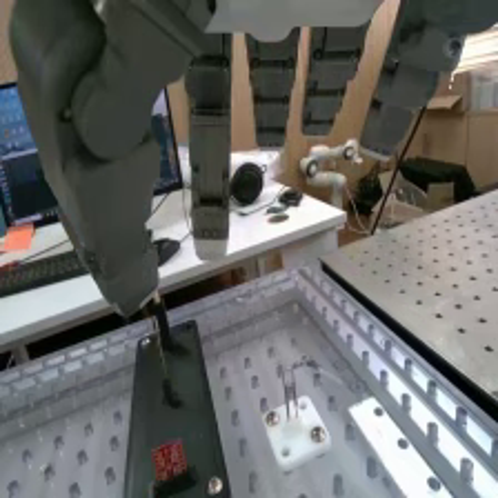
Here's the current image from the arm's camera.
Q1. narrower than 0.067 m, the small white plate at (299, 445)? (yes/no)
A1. yes

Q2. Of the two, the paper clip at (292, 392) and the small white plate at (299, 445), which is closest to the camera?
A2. small white plate

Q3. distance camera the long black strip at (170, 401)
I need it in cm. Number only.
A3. 26.4

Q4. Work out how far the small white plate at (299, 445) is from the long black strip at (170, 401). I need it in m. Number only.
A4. 0.117

